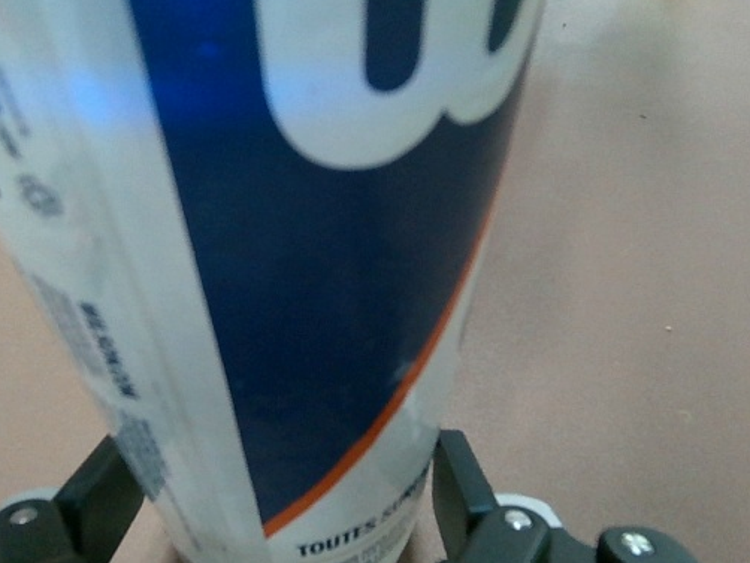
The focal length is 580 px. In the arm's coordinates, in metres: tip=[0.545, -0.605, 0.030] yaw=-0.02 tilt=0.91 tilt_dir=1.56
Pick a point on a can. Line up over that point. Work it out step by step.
Can: pixel (293, 263)
Going straight down, the gripper lands at: (296, 515)
Gap right in the image ~ 0.010 m
Gap up in the image ~ -0.033 m (as if seen from straight overhead; perspective puts the point's pixel above the landing spot)
Image right, in the arm's axes = (cos(yaw), sin(yaw)) = (cos(-0.02), sin(-0.02)) = (1.000, -0.020)
Image up, in the arm's axes = (-sin(yaw), cos(yaw)) = (0.020, 1.000)
Move = gap right * image right + gap up * image up = 0.010 * (1.000, -0.020) + (-0.033) * (0.020, 1.000) = (0.009, -0.033) m
Target = tip + move = (0.545, -0.605) + (0.009, -0.033) = (0.554, -0.638) m
Length of the move = sqrt(0.009**2 + (-0.033)**2) = 0.034 m
Lined up before the move (within 0.02 m)? 0.034 >= 0.02, so no
